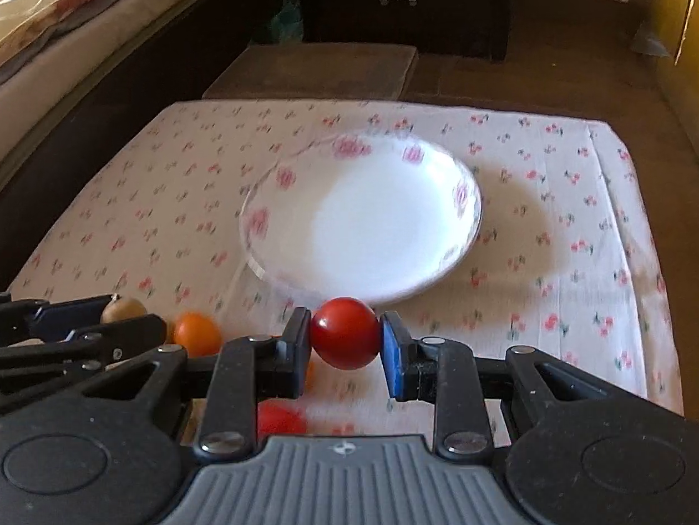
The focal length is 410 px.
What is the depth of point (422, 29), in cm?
96.2
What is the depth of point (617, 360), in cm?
22.3
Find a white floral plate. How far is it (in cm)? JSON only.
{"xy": [368, 217], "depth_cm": 34.0}
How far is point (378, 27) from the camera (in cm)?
98.5
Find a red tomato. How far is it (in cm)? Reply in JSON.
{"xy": [347, 333], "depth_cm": 12.9}
